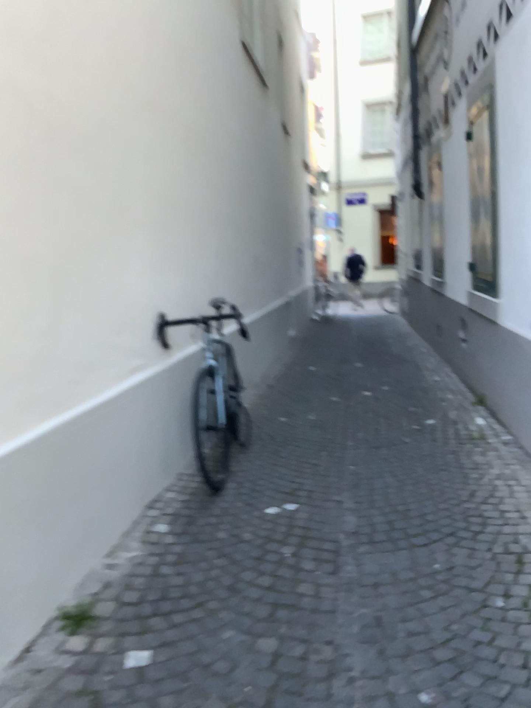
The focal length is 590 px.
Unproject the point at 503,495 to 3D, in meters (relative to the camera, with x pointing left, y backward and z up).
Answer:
(-1.23, -3.05, -0.77)

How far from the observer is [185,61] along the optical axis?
4.06 metres

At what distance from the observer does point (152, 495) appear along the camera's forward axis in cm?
317

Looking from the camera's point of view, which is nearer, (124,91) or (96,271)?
(96,271)

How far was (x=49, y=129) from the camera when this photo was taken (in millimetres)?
2264

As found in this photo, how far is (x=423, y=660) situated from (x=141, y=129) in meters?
2.81

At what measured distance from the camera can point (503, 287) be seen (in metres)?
4.08

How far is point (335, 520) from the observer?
2938 millimetres

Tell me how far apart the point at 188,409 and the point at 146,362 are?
58 cm

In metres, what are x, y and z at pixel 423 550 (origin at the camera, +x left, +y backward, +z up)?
(-0.69, -2.57, -0.88)

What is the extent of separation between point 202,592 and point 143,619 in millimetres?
263

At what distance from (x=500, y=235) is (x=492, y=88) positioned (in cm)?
98

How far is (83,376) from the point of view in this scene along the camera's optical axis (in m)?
2.50

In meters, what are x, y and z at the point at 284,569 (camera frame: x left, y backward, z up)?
(-0.09, -2.47, -0.93)

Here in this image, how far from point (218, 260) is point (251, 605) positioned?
125 inches

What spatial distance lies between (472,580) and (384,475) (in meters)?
1.20

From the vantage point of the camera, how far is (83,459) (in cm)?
242

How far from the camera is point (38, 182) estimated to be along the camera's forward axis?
85.8 inches

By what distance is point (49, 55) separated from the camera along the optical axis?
89.5 inches

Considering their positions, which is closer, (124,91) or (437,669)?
(437,669)

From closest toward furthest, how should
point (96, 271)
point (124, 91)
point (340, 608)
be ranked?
point (340, 608), point (96, 271), point (124, 91)

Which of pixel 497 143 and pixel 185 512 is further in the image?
pixel 497 143

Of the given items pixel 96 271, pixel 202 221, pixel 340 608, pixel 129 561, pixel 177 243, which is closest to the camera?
pixel 340 608
